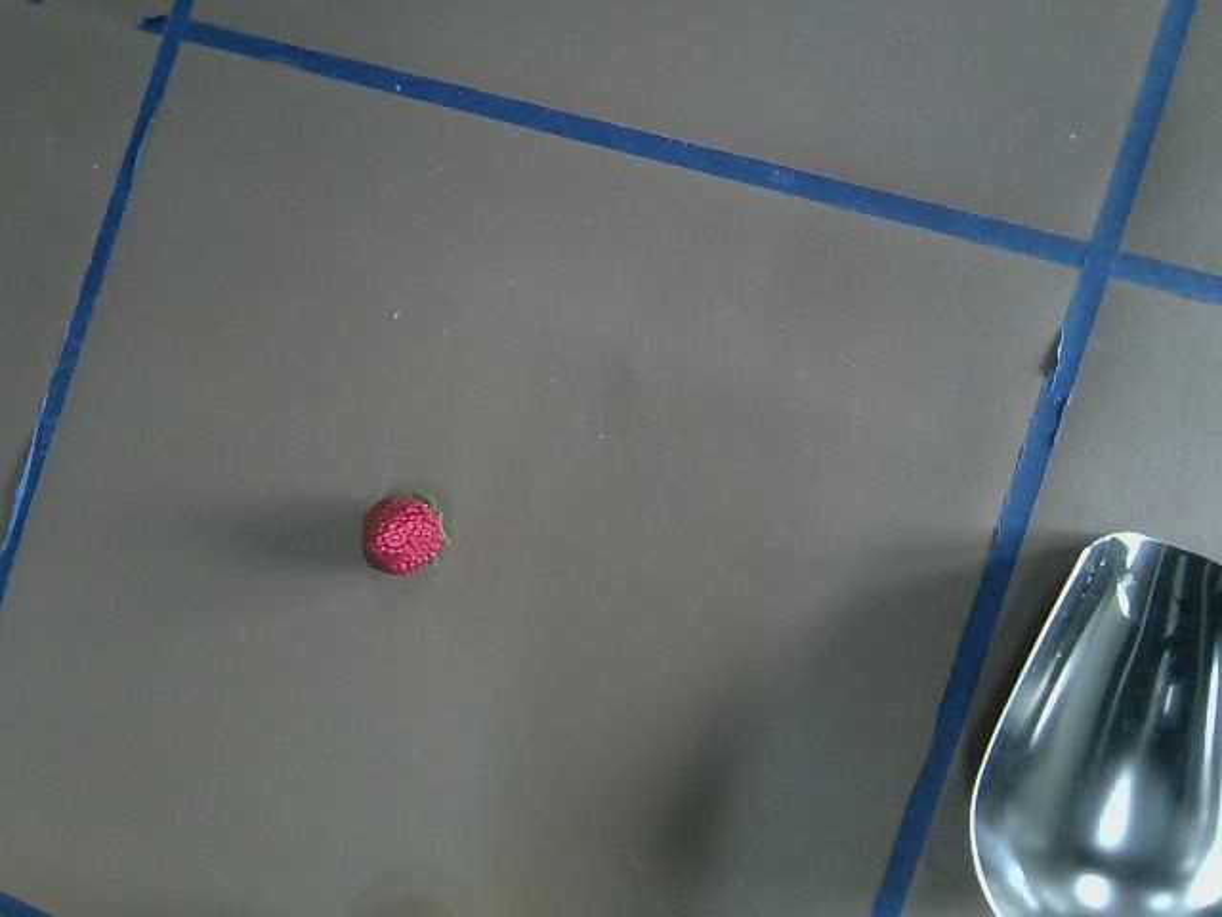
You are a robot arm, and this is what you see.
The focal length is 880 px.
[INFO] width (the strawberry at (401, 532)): 3.3 cm
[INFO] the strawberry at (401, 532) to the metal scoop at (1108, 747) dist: 26.5 cm
